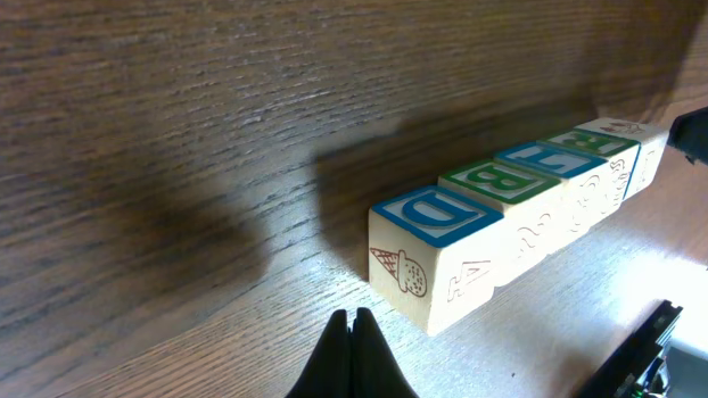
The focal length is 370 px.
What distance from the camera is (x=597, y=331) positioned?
337mm

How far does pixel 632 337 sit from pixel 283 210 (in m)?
0.528

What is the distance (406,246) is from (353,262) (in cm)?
2.4

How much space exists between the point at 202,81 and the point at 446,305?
0.083 metres

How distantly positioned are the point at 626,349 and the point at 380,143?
0.502 meters

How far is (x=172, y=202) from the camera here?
8.1 centimetres

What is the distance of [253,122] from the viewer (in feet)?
0.278

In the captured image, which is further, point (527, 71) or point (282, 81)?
point (527, 71)

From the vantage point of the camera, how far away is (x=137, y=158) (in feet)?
0.241

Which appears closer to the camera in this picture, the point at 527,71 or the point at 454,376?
the point at 527,71

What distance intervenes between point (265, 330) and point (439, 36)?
0.329ft

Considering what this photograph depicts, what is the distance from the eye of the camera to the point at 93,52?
0.064 meters

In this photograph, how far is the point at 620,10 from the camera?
0.164 meters

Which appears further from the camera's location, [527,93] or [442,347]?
[442,347]

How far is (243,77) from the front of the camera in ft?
0.263

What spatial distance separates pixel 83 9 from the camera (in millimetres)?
61

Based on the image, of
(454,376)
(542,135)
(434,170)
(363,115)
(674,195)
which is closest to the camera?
(363,115)

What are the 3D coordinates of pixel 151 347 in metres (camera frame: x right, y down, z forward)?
(-0.049, 0.036, 0.089)

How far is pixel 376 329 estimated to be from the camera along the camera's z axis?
0.080 m

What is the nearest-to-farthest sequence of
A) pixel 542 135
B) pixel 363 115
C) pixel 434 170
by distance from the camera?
pixel 363 115 < pixel 434 170 < pixel 542 135

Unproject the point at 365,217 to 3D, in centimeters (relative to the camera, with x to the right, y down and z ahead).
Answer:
(0.4, 0.6, 11.6)

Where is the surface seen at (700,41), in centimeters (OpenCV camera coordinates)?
(22.5, -10.2, 23.7)

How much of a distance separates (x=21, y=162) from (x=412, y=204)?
0.302 ft
